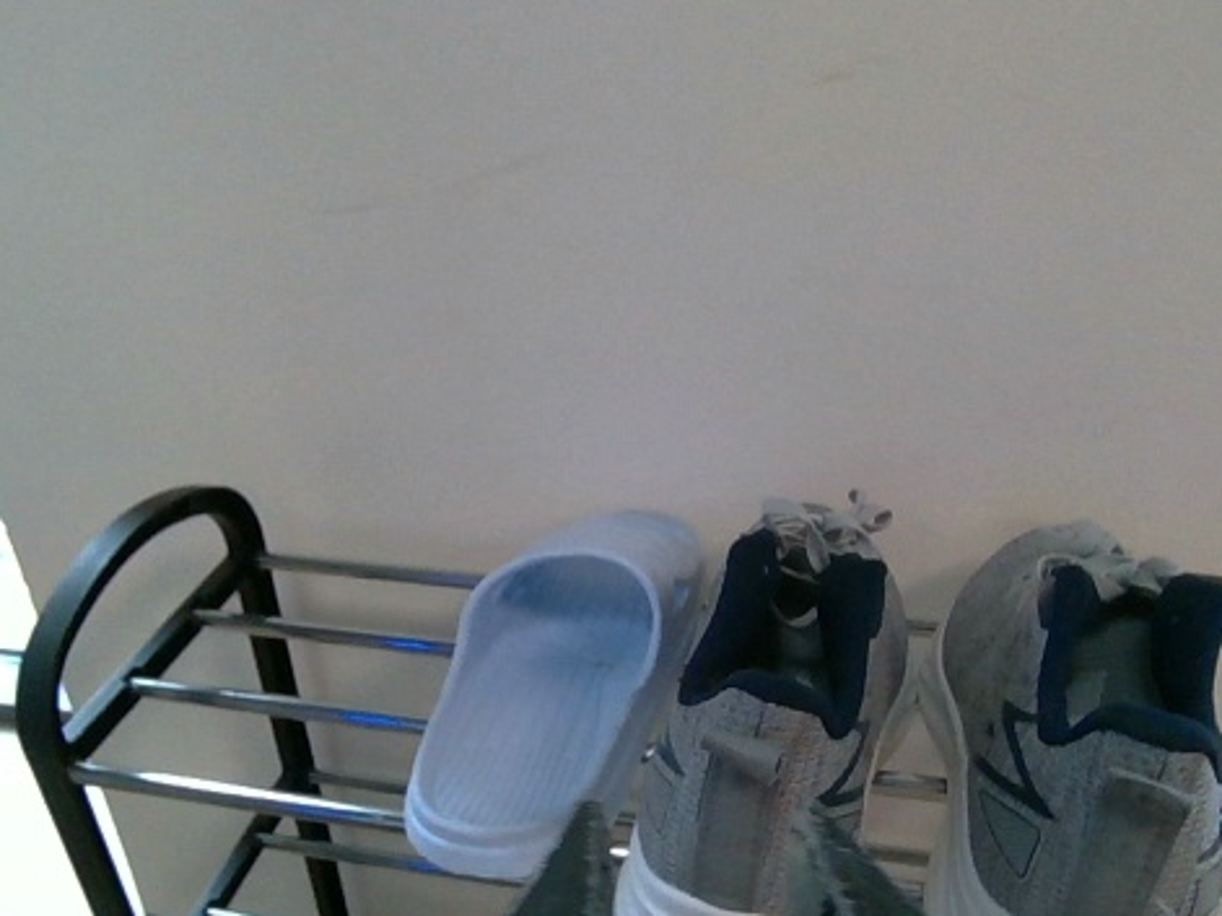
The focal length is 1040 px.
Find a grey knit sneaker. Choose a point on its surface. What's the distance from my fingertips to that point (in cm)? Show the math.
Where the fingertips would meet: at (695, 830), depth ≈ 10.0 cm
Grey knit sneaker: at (790, 683), depth ≈ 28.2 cm
Forward = object depth - fingertip depth = 28.2 - 10.0 = 18.2 cm
Right of the fingertips ≈ 4.0 cm
Down from the fingertips ≈ 0.1 cm
Straight-line distance = √(forward² + right² + down²) = √(18.2² + 4.0² + 0.1²) = 18.6 cm
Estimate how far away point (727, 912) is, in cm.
30.8
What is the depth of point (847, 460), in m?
0.516
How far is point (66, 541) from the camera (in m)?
0.640
